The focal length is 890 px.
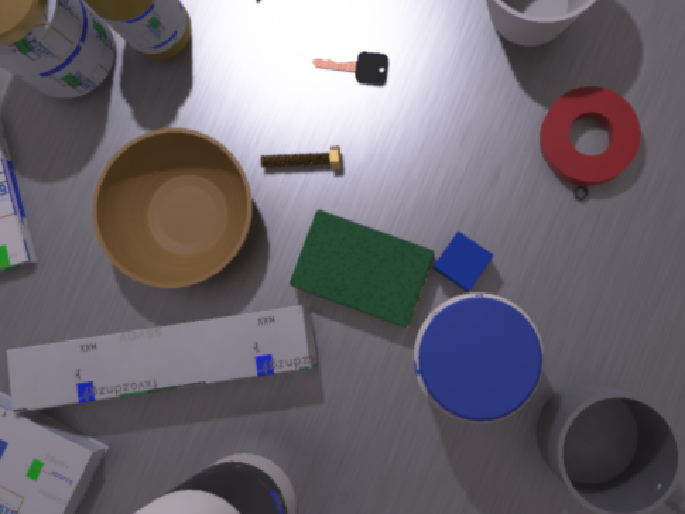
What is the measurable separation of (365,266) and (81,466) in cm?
24.2

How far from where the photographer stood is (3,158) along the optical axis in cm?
67.9

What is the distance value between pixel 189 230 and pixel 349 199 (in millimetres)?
121

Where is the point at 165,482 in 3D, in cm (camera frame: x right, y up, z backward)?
(-12.8, -16.4, -66.1)

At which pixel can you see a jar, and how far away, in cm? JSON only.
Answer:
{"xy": [479, 357], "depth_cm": 54.1}

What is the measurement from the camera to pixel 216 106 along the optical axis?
0.68 metres

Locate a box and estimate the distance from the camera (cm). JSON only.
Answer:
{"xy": [161, 359], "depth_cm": 62.9}

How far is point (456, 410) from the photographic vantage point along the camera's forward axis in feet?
1.77

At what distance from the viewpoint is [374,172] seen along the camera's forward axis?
66.5 centimetres

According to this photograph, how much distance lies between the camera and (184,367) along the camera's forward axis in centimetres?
62.7

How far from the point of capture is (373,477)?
64.7 cm

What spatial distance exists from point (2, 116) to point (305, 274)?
0.27 metres

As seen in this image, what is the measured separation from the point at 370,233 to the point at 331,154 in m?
0.07

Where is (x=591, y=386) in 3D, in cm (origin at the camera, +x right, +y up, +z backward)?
(16.7, -8.7, -59.6)

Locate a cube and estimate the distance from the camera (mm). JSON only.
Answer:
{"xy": [462, 261], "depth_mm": 623}

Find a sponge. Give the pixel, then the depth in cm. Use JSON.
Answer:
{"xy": [362, 269], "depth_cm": 63.5}

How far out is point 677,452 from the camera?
52.8 cm

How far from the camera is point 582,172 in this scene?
2.073ft
